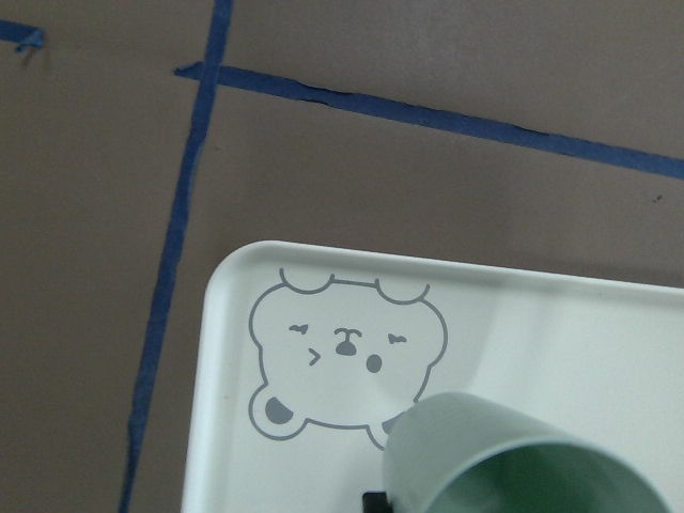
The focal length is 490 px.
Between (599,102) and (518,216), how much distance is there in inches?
2.85

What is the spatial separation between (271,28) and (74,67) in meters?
0.104

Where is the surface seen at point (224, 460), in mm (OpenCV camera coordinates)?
(-62, 107, 257)

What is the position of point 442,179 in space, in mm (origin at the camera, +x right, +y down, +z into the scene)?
(52, -40, 257)

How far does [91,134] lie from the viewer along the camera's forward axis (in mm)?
256

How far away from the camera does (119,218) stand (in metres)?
0.257

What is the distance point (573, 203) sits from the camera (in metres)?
0.258

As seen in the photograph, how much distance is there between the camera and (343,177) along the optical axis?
0.257m

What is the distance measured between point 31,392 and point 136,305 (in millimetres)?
73

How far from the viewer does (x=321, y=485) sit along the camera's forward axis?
260mm

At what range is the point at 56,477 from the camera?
262mm

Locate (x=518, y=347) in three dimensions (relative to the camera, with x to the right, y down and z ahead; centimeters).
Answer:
(9.2, 4.9, 25.9)

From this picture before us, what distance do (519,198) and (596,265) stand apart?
0.054 m

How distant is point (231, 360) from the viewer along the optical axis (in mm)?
254

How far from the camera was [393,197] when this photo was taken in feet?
0.845

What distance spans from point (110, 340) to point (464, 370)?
186 millimetres

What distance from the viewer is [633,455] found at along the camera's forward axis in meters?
0.261

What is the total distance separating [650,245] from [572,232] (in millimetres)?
42
